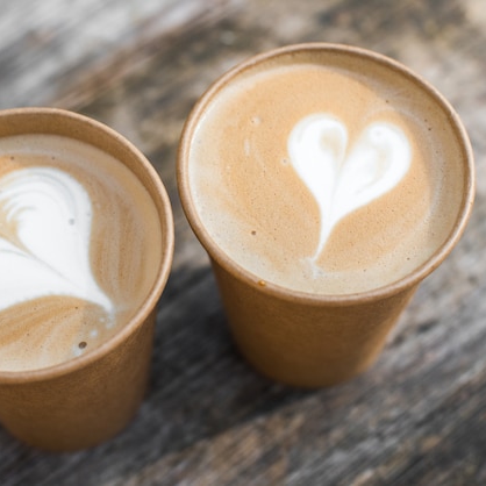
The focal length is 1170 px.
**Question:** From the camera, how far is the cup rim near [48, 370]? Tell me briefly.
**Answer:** 12 inches or so.

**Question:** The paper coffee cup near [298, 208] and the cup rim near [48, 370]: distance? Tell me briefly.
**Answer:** Somewhere around 3 inches.

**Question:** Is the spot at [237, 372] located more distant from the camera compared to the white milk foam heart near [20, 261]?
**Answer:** Yes.

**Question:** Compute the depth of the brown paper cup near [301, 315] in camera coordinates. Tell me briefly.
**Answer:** That's 12 inches.

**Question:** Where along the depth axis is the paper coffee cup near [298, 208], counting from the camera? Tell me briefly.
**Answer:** 13 inches from the camera.

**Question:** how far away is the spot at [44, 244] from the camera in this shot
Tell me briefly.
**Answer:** The depth is 13 inches.

